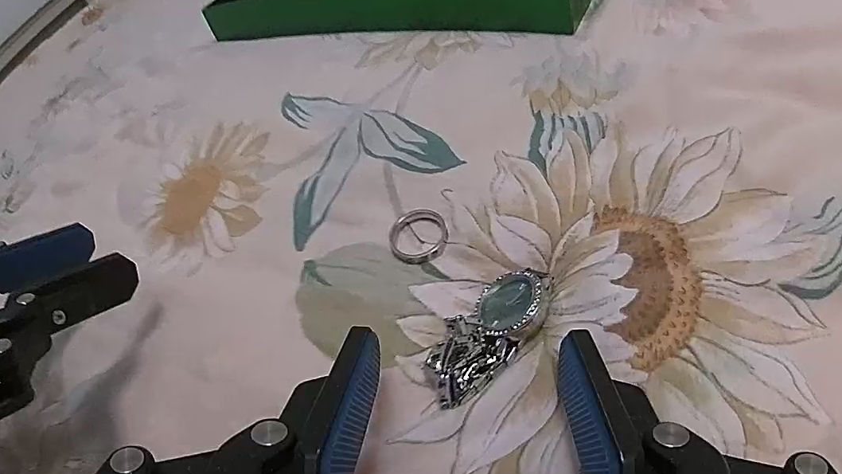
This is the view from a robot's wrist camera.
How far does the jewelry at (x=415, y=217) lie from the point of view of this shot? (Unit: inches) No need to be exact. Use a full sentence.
The range from the camera to the jewelry at (x=415, y=217) is 7 inches.
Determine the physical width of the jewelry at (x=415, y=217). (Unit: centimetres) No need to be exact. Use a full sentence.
The jewelry at (x=415, y=217) is approximately 2 centimetres in width.
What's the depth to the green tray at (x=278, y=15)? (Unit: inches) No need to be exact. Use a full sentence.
Seen from the camera, the green tray at (x=278, y=15) lies at a depth of 12 inches.
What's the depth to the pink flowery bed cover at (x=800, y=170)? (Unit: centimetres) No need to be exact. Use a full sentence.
The camera sees the pink flowery bed cover at (x=800, y=170) at a depth of 14 centimetres.
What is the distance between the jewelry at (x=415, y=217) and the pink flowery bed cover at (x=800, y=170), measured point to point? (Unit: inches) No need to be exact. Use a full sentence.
The estimated distance from the pink flowery bed cover at (x=800, y=170) to the jewelry at (x=415, y=217) is 5 inches.
